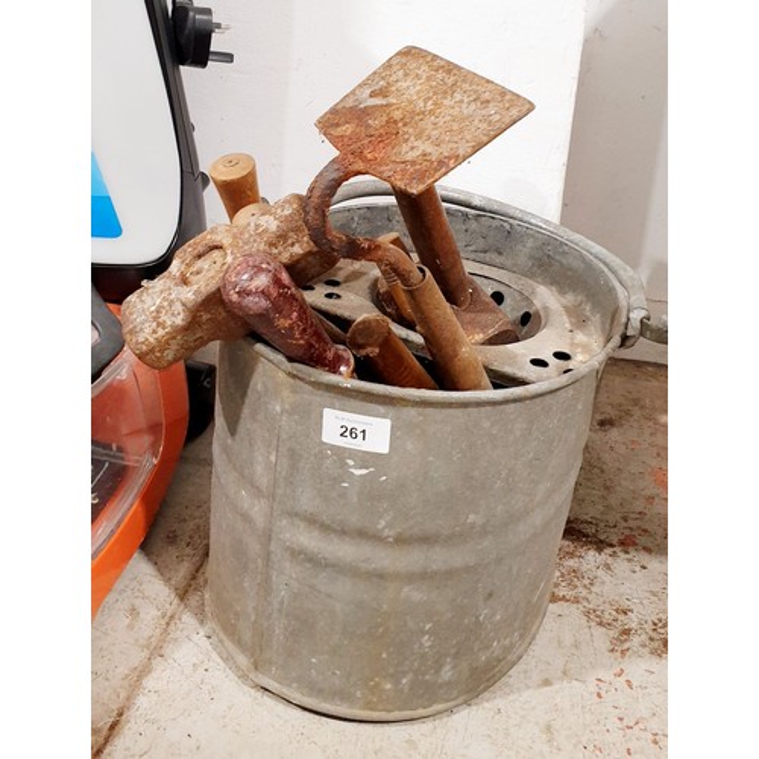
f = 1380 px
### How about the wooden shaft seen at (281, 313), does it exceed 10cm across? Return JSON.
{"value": false}

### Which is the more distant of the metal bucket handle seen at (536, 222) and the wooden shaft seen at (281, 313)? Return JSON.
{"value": "metal bucket handle"}

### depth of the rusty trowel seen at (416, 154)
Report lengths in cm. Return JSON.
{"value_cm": 99.1}

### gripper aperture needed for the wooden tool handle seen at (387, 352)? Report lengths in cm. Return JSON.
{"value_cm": 3.1}

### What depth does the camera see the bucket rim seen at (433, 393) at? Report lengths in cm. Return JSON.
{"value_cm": 102.0}

